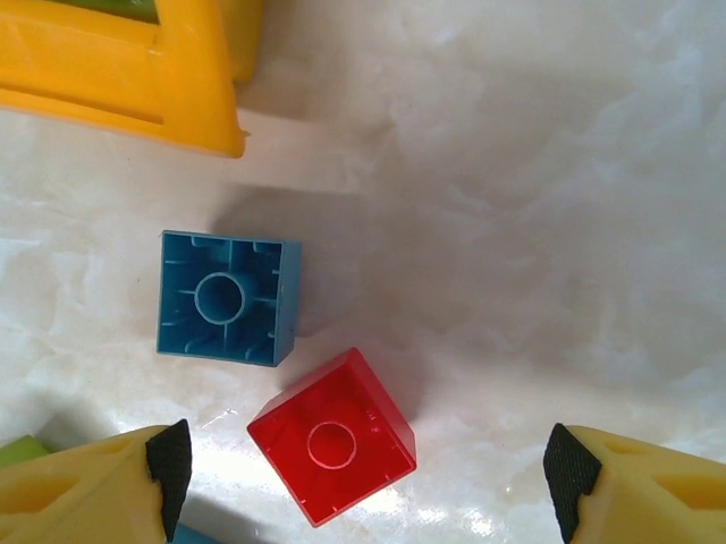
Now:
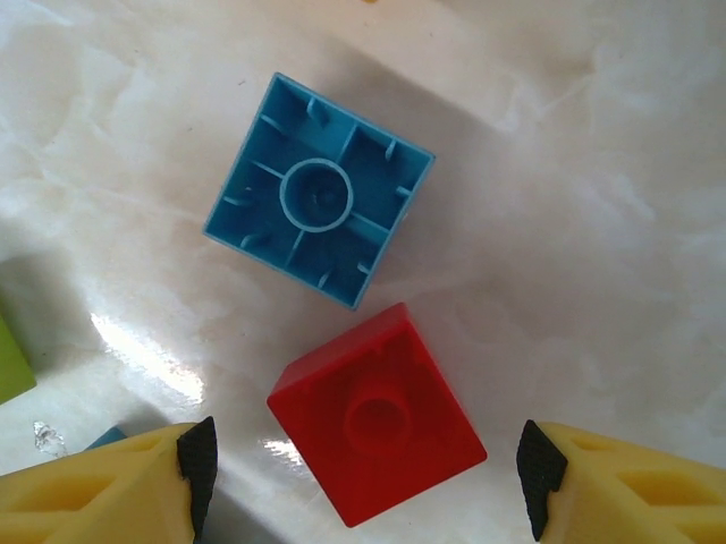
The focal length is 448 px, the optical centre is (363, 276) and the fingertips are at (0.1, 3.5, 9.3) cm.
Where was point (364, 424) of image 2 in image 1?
[322, 446]
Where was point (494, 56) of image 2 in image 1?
[320, 145]
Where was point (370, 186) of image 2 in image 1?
[265, 272]
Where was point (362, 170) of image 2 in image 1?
[260, 262]
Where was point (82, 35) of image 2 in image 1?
[48, 247]
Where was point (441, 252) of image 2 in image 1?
[345, 294]
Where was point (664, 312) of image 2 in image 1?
[532, 271]
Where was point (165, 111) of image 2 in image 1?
[117, 275]
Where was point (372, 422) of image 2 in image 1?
[327, 442]
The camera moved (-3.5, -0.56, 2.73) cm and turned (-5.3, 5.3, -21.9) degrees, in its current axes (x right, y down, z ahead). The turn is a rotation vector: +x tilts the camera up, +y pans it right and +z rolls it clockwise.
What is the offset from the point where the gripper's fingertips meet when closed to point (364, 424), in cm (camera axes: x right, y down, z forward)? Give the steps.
Match in image 1: (322, 446)
Lens distortion: small
With the camera's turn undone = (322, 446) rotated by (5.3, -5.3, 21.9) degrees = (230, 369)
Disparity in x = 230 - 364 = -134 px
Pixels from centre = 230 - 363 = -133 px
Depth = (focal length * move right - pixels from centre * move ahead) / disparity = (448 * (-3.5) - (-133) * 2.73) / (-134) = (-1568 - (-363.09)) / (-134) = -1204.91 / (-134) = 9.0 cm
Right of the camera = (x - centre x) * depth / focal length = (364 - 363) * 9.0 / 448 = 0.0 cm
Down from the camera = (y - centre y) * depth / focal length = (424 - 276) * 9.0 / 448 = 3.0 cm
From the fingertips = (right, down, depth) - fingertips = (0.0, 3.0, 9.0) - (0.1, 3.5, 9.3) = (-0.1, -0.5, -0.3) cm
Between the fingers? yes
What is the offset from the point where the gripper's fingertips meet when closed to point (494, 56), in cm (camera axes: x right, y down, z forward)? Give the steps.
Match in image 1: (320, 145)
Lens distortion: small
With the camera's turn undone = (320, 145) rotated by (5.3, -5.3, 21.9) degrees = (339, 83)
Disparity in x = 339 - 494 = -155 px
Pixels from centre = 339 - 363 = -24 px
Depth = (focal length * move right - pixels from centre * move ahead) / disparity = (448 * (-3.5) - (-24) * 2.73) / (-155) = (-1568 - (-65.52)) / (-155) = -1502.48 / (-155) = 9.7 cm
Right of the camera = (x - centre x) * depth / focal length = (494 - 363) * 9.7 / 448 = 2.8 cm
Down from the camera = (y - centre y) * depth / focal length = (56 - 276) * 9.7 / 448 = -4.8 cm
From the fingertips = (right, down, depth) - fingertips = (2.8, -4.8, 9.7) - (0.1, 3.5, 9.3) = (2.7, -8.3, 0.4) cm
Between the fingers? no
